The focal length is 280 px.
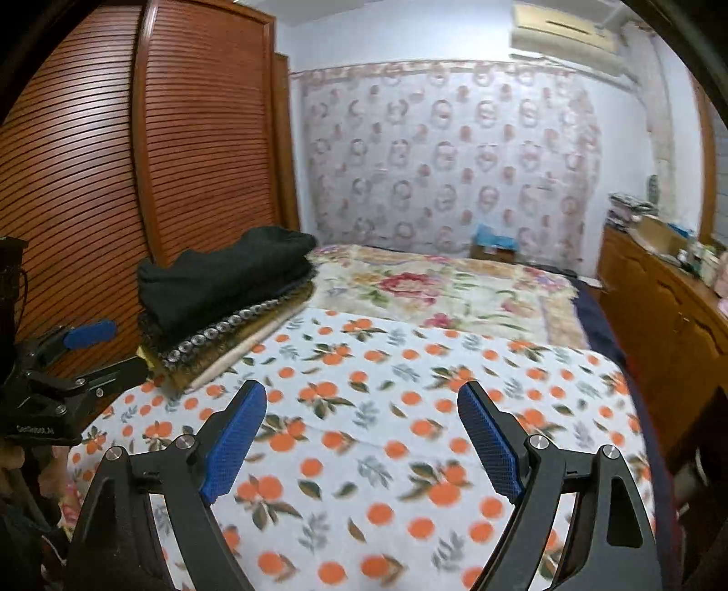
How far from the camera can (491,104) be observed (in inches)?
52.92

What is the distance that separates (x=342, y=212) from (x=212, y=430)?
220.6cm

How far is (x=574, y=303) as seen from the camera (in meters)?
0.910

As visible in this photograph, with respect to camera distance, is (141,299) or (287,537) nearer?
(287,537)

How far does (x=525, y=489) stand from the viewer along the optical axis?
56 millimetres

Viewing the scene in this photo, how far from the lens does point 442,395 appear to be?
287 mm

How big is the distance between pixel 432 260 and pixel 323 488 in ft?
4.080

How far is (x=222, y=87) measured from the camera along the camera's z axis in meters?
0.730

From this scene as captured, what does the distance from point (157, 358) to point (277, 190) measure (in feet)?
3.693

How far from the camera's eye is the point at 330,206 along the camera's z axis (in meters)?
2.134

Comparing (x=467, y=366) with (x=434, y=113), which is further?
(x=434, y=113)

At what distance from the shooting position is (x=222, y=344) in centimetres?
34.5

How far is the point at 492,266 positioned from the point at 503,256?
1.580ft

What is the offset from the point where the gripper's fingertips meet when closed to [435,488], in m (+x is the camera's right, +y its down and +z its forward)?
(0.060, 0.115, 0.068)

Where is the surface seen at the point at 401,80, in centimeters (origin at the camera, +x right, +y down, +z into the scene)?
(26.2, -159.2, 145.8)

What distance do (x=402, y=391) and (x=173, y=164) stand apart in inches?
37.45

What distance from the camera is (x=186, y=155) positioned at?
71.0 cm

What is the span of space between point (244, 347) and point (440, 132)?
1.869 m

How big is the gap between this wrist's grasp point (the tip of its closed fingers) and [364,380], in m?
0.192

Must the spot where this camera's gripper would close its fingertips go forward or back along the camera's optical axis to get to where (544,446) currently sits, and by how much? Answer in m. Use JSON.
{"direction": "back", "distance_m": 0.063}

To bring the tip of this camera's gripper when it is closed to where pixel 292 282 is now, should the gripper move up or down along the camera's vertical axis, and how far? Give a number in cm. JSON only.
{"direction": "up", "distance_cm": 7.9}

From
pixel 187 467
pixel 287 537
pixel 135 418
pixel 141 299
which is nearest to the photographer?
pixel 187 467

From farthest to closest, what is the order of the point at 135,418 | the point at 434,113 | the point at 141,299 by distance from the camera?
the point at 434,113
the point at 141,299
the point at 135,418

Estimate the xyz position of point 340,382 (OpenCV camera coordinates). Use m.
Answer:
(-0.027, 0.083, 0.315)

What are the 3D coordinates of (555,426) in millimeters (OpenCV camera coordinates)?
(202, 123, 227)

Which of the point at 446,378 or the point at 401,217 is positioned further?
the point at 401,217

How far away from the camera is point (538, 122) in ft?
4.146
